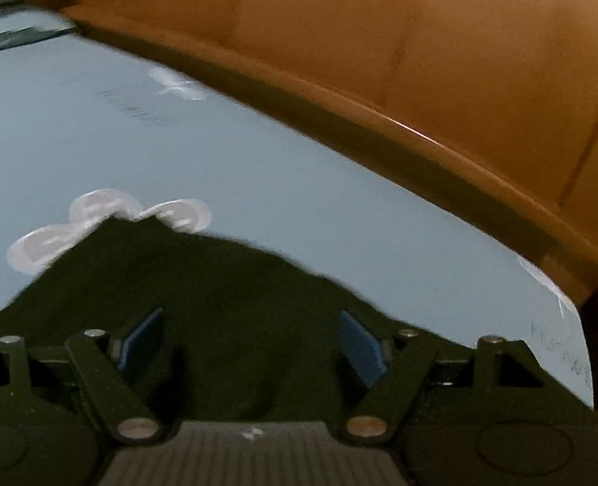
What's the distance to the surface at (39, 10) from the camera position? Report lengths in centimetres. I'd say 56.3 cm.
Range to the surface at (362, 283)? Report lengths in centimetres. The camera is 31.3 cm from the surface at (362, 283).
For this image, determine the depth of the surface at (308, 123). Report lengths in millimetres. Maybe 487 mm.
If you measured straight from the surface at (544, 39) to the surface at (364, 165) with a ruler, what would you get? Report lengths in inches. That's roughly 10.9 in.
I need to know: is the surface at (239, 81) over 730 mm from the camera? No.
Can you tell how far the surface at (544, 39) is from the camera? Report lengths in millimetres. It's 321 mm away.
